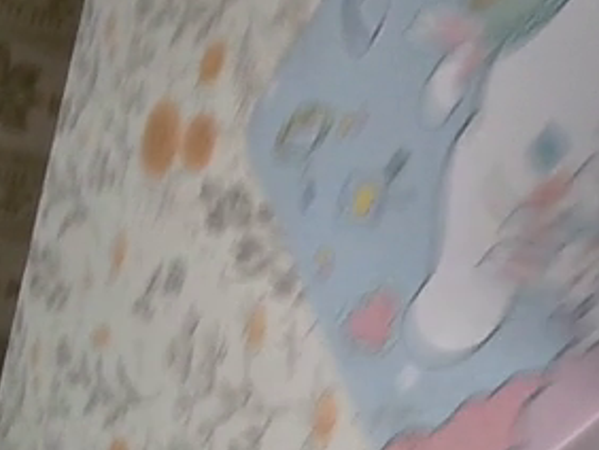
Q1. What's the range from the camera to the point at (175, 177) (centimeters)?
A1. 42.6 centimeters.

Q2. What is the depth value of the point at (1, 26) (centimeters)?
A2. 61.9 centimeters.

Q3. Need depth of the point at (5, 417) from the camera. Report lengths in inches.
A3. 22.2 inches.

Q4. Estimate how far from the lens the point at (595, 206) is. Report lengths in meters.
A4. 0.140 meters.

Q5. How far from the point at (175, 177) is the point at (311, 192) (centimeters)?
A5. 23.0 centimeters.

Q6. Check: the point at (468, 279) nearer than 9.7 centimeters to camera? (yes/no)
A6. No.

